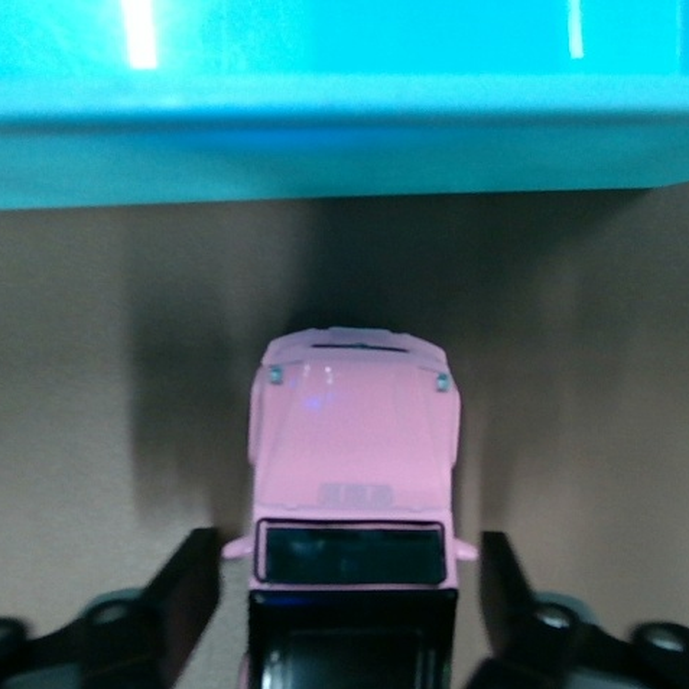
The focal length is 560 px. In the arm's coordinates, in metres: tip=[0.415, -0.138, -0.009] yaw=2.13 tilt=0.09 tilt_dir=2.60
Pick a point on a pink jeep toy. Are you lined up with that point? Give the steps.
Pink jeep toy: pixel (353, 548)
Where the gripper would land: (353, 552)
Error right in the image ≈ 0.000 m
Error up in the image ≈ 0.020 m
Image right, in the arm's axes = (cos(yaw), sin(yaw)) = (cos(2.13), sin(2.13)) = (-0.531, 0.848)
Image up, in the arm's axes = (-sin(yaw), cos(yaw)) = (-0.848, -0.531)
Move = error right × image right + error up × image up = 0.000 × (-0.531, 0.848) + 0.020 × (-0.848, -0.531) = (-0.017, -0.011) m
New position = tip + move = (0.415, -0.138) + (-0.017, -0.011) = (0.398, -0.149) m
Distance to move = √((-0.017)² + (-0.011)²) = 0.02025 m
Lined up (within 0.02 m)? 0.02025 ≥ 0.02, so no
